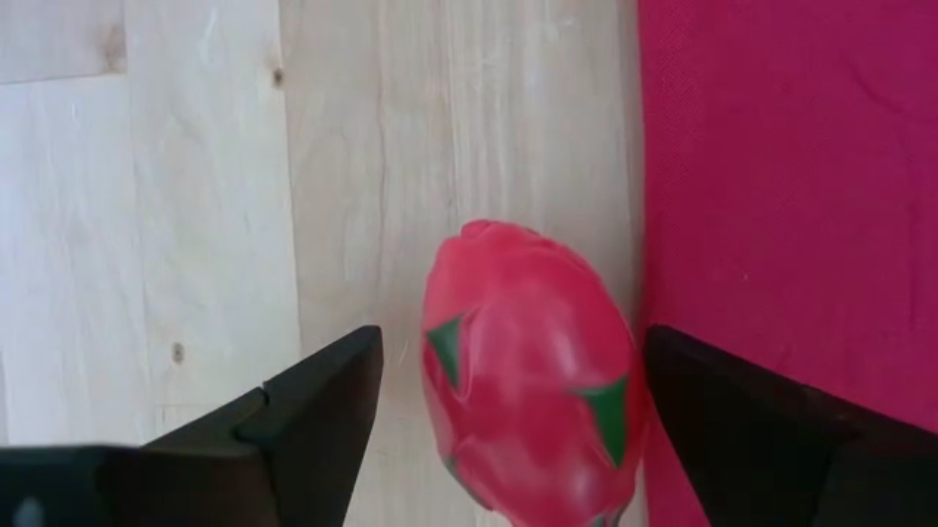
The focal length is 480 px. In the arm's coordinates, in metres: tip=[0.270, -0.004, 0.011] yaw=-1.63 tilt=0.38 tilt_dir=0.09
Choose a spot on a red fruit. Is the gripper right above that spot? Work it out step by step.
Red fruit: pixel (529, 349)
Going straight down, the gripper lands at: (516, 350)
Offset right in the picture ≈ 0.002 m
Offset up in the picture ≈ 0.003 m
Picture right, in the arm's axes = (cos(yaw), sin(yaw)) = (cos(-1.63), sin(-1.63)) = (-0.059, -0.998)
Picture up, in the arm's axes = (-sin(yaw), cos(yaw)) = (0.998, -0.059)
Move = offset right × picture right + offset up × picture up = 0.002 × (-0.059, -0.998) + 0.003 × (0.998, -0.059) = (0.003, -0.002) m
Goal = tip + move = (0.270, -0.004) + (0.003, -0.002) = (0.273, -0.006) m
Distance to move = √(0.003² + (-0.002)²) = 0.004 m
Lined up (within 0.02 m)? 0.004 < 0.02, so yes
